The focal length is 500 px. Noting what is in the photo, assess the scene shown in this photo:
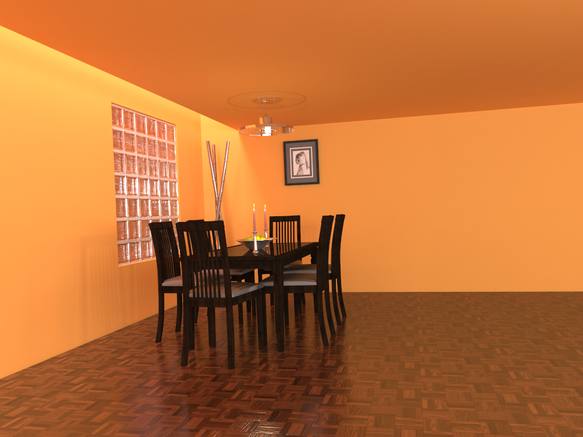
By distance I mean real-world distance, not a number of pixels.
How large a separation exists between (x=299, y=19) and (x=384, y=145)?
9.23ft

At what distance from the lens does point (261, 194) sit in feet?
17.4

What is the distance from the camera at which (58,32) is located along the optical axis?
2364 millimetres

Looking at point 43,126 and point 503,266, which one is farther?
point 503,266

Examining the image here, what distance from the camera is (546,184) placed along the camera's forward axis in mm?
4654

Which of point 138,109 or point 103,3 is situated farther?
point 138,109

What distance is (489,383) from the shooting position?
2.33 meters

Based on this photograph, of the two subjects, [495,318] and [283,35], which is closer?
[283,35]

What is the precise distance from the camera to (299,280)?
10.2 ft

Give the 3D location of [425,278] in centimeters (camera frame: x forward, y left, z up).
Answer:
(493, -130, -59)

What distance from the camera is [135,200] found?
4126 millimetres

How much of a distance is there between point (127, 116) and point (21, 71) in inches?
45.7

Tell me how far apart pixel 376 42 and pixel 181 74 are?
1221 millimetres

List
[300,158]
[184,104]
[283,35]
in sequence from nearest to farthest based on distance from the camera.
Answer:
1. [283,35]
2. [184,104]
3. [300,158]

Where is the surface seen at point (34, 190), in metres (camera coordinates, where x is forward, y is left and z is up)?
(3.00, 1.53, 0.16)

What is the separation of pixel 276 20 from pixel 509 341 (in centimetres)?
226

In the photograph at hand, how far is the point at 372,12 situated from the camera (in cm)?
227

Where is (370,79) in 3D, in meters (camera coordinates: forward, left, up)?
(3.46, -0.54, 0.95)

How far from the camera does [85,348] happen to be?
10.7 ft

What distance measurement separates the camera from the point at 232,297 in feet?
9.10

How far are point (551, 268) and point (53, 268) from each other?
13.7 feet

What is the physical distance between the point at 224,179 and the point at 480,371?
3.23 meters

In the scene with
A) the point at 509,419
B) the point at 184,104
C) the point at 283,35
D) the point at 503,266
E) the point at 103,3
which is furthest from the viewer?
the point at 503,266
